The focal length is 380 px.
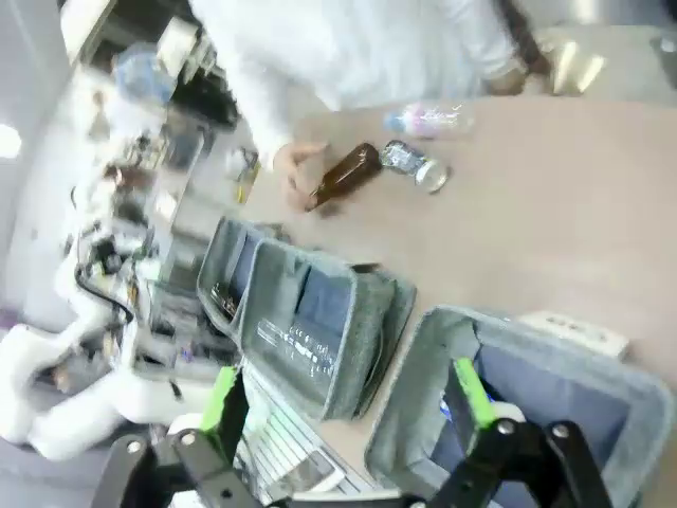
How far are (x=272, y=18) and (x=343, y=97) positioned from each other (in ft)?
0.771

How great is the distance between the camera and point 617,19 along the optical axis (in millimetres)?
1084

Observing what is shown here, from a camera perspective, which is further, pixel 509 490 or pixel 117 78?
pixel 117 78

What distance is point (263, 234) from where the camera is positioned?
0.788m

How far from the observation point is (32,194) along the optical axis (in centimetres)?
381.0

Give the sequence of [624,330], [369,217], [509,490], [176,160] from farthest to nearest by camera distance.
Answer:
[176,160]
[369,217]
[509,490]
[624,330]

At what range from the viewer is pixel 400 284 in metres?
0.542

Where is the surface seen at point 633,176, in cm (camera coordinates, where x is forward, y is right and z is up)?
(32.7, 32.7, 9.6)

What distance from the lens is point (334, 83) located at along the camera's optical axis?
726mm

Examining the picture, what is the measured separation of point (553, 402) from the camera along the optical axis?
1.091ft

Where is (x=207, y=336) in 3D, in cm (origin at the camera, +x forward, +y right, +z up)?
(257.4, -92.9, -52.2)

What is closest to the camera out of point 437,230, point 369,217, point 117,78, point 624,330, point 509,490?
point 624,330

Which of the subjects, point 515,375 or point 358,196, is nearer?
point 515,375

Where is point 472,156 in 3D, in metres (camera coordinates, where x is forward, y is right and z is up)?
(0.512, 0.192, 0.153)

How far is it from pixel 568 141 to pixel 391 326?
0.345 metres

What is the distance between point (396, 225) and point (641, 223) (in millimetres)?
365

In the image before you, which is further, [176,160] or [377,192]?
[176,160]

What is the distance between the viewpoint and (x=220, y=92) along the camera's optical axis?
3622 millimetres

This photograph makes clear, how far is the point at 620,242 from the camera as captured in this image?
1.073ft

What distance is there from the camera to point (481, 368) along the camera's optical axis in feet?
1.346

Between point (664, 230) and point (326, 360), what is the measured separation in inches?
20.66

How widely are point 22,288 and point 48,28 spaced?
3364 millimetres

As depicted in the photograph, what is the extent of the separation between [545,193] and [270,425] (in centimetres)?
83.1
